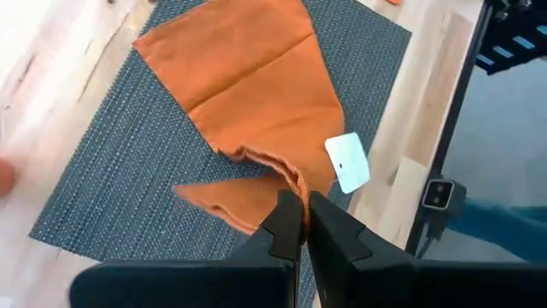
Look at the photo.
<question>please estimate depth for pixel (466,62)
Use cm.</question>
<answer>47.0</answer>
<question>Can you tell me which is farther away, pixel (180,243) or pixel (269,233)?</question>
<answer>pixel (180,243)</answer>
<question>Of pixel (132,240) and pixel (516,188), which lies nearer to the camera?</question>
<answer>pixel (132,240)</answer>
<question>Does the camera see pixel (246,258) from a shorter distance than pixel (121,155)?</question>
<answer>yep</answer>
